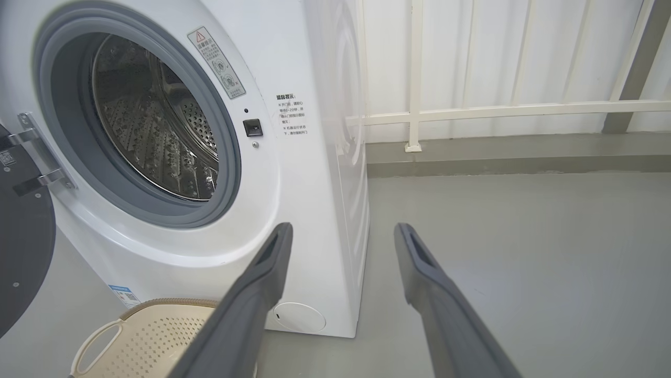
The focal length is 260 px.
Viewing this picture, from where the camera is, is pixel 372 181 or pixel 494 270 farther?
pixel 372 181

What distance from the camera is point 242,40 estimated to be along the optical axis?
260 millimetres

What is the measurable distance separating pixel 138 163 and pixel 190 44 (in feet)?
1.131

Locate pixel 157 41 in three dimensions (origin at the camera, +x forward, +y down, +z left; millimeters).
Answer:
(286, -170, 205)

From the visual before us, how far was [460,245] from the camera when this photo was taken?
0.720m

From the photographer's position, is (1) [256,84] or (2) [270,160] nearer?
(1) [256,84]

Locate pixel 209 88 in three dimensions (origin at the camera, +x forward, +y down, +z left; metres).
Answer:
(0.307, -0.122, 0.152)

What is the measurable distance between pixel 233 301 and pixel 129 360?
635 millimetres

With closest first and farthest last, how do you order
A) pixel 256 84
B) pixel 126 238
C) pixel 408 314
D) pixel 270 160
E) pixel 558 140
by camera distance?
pixel 256 84 < pixel 270 160 < pixel 126 238 < pixel 408 314 < pixel 558 140

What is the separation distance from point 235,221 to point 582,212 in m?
0.986

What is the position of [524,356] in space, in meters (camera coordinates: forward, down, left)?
(0.447, 0.301, -0.341)

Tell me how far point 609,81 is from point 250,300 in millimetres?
1396

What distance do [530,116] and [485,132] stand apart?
0.178 meters

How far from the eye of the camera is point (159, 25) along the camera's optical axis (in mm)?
278

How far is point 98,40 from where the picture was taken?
35.7 cm

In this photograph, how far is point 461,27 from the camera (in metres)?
0.894

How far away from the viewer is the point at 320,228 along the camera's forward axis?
0.372 m

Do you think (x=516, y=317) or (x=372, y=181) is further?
(x=372, y=181)

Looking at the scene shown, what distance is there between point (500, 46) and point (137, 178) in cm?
117.7

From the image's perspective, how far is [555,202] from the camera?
0.827 m

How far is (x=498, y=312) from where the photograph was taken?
530mm

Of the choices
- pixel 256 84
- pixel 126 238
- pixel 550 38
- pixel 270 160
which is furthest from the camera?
pixel 550 38

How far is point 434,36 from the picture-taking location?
0.921m
